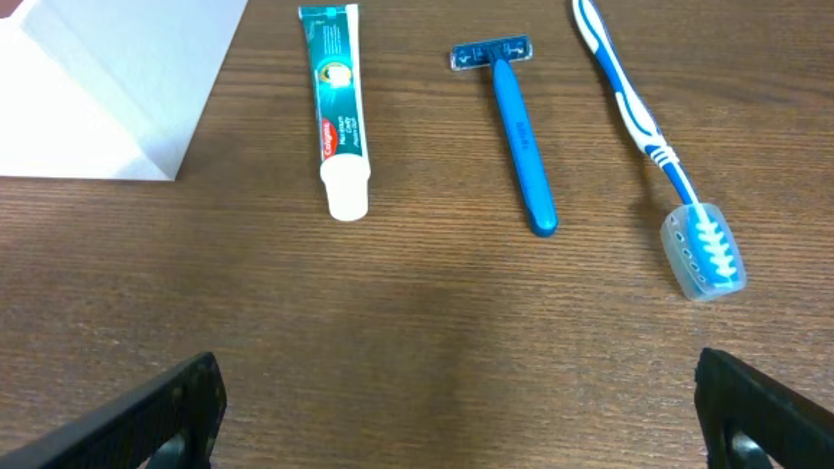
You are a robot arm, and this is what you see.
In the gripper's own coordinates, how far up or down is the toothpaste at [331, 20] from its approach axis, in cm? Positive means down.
-5.8
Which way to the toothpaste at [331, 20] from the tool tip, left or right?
left
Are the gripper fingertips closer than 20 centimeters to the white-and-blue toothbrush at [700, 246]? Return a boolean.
True
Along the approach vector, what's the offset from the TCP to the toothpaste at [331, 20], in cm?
21.0
